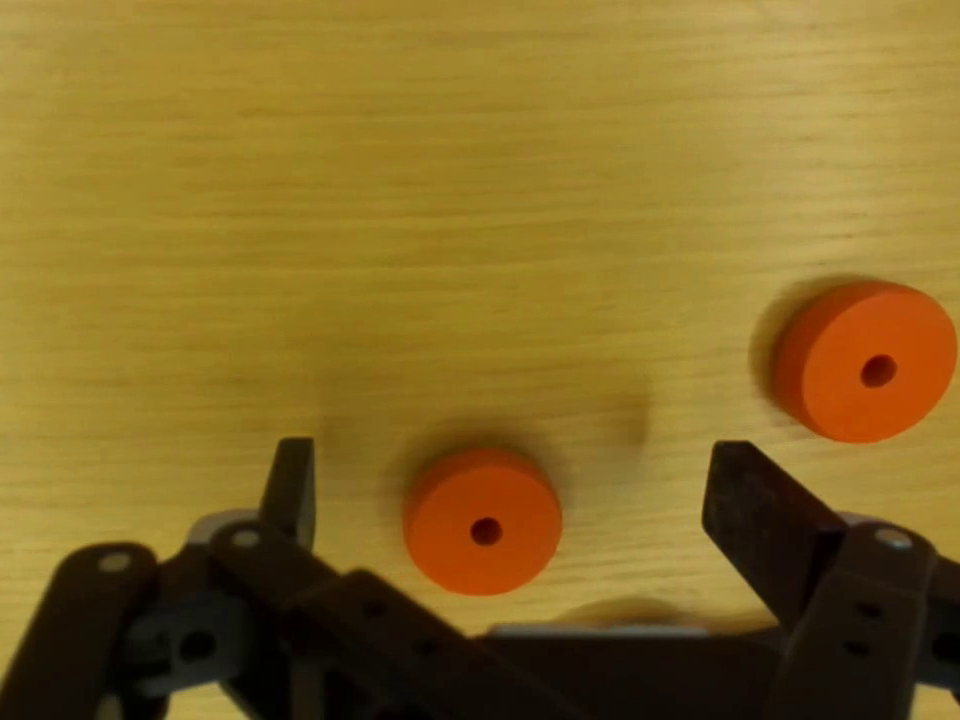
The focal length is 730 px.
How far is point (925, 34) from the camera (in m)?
0.150
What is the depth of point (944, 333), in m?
0.161
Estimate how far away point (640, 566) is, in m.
0.186
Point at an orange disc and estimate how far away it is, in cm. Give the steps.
Pixel: (867, 348)
Edge pixels: (817, 432), (913, 289)
Span in pixels = sqrt((913 - 817)**2 + (432 - 289)**2) = 172 px
Real span ~ 3.6 cm
Depth = focal length * real span / span in pixels = 730 * 3.6 / 172 = 15.3 cm
